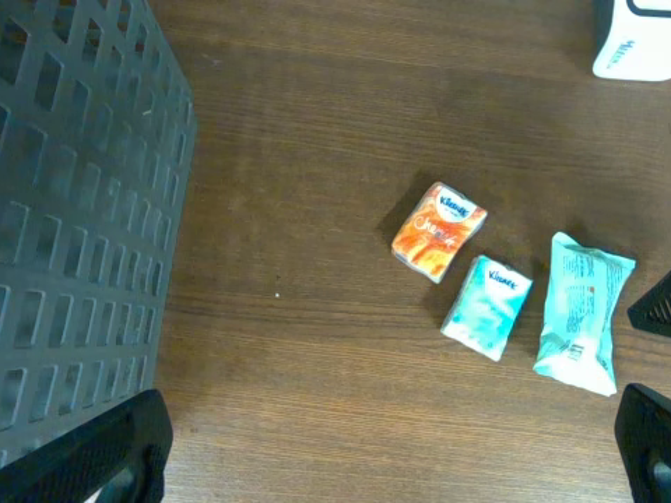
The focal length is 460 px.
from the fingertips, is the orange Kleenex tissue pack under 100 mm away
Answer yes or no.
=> no
